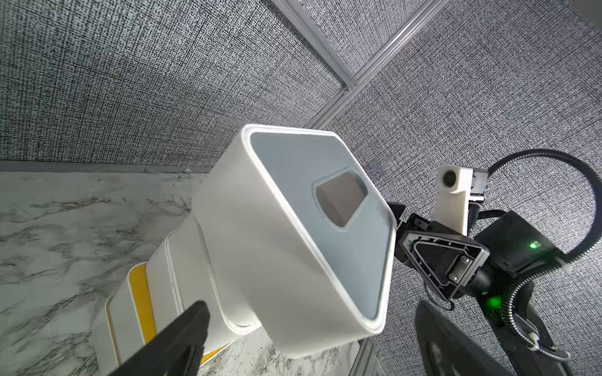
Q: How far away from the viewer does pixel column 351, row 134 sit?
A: approximately 77.0 centimeters
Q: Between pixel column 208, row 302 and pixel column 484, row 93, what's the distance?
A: approximately 78.1 centimeters
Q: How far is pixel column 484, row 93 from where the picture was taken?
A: approximately 58.2 centimeters
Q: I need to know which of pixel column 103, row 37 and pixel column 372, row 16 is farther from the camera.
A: pixel column 372, row 16
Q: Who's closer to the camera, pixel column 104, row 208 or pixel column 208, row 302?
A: pixel column 208, row 302
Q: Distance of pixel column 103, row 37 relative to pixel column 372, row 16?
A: approximately 56.9 centimeters
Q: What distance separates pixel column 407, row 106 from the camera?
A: approximately 67.7 centimeters
